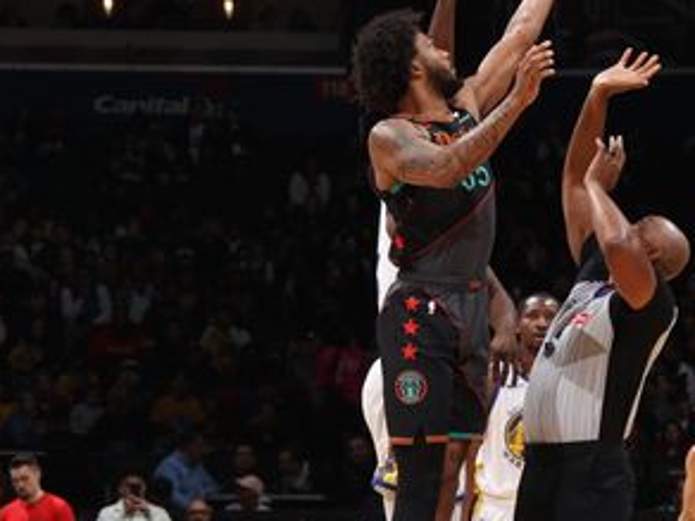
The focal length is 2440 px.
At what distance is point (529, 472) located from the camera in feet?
27.4

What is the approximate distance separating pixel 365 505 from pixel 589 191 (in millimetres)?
13724

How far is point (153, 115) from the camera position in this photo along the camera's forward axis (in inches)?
1067

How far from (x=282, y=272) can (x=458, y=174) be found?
17539mm

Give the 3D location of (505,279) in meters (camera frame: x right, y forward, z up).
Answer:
(1.64, 25.24, -0.20)

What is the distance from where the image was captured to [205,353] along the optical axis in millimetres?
24327

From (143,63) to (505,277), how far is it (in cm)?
476

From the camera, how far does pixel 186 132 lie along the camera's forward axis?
27.1m

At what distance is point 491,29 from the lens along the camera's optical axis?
86.2 ft

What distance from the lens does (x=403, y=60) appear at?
8.60m

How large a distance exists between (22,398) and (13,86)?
16.2ft

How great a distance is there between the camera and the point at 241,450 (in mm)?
20914

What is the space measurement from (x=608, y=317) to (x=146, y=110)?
1914cm

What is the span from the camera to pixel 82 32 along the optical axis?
26.8m

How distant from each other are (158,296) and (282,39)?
3425 millimetres

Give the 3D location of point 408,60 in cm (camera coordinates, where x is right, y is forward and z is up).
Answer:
(21, 861, 70)

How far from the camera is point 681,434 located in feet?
69.7

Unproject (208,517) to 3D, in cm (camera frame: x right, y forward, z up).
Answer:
(-107, 1883, -198)
